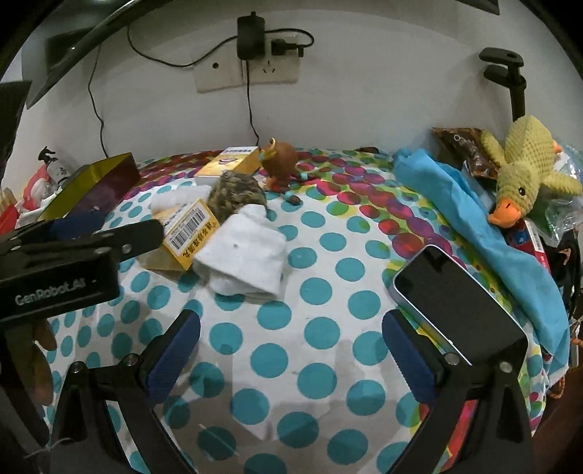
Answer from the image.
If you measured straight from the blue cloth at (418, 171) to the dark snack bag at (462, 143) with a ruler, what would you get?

11.0 centimetres

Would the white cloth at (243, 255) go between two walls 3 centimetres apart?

No

